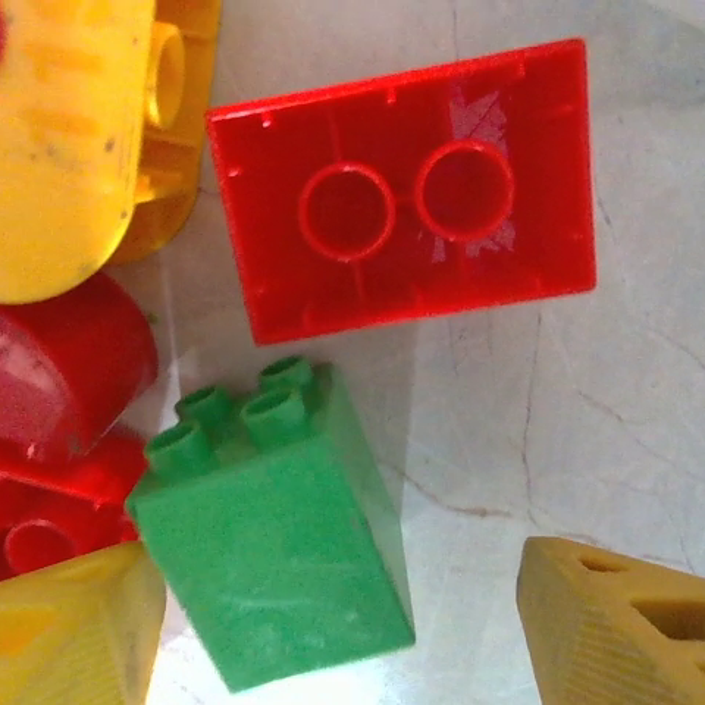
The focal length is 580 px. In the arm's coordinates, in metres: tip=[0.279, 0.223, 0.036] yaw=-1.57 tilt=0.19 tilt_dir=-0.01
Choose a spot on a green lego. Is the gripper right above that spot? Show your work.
Green lego: pixel (272, 530)
Going straight down, the gripper lands at: (340, 571)
Offset right in the image ≈ -0.009 m
Offset up in the image ≈ 0.014 m
Image right, in the arm's axes = (cos(yaw), sin(yaw)) = (cos(-1.57), sin(-1.57)) = (0.001, -1.000)
Image up, in the arm's axes = (-sin(yaw), cos(yaw)) = (1.000, 0.001)
Move = offset right * image right + offset up * image up = -0.009 * (0.001, -1.000) + 0.014 * (1.000, 0.001) = (0.014, 0.009) m
Goal = tip + move = (0.279, 0.223) + (0.014, 0.009) = (0.293, 0.232) m
Distance to move = sqrt(0.014^2 + 0.009^2) = 0.017 m
Lined up (within 0.02 m)? 0.017 < 0.02, so yes
